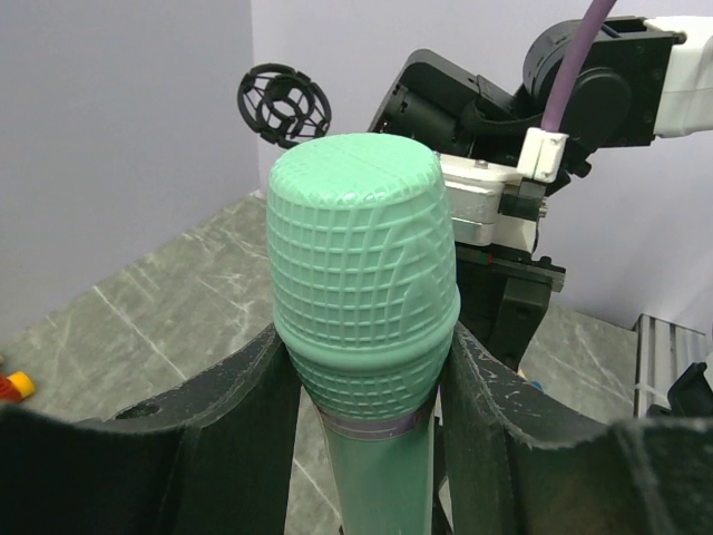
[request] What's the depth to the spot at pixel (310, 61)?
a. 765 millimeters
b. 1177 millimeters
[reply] a
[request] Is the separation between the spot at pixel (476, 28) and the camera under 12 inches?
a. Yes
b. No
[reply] b
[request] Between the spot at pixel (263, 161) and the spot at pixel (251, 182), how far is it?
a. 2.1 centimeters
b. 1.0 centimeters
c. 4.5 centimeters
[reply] c
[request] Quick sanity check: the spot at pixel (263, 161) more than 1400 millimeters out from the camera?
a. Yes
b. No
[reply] b
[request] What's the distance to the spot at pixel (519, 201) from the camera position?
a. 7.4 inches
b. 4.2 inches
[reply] a
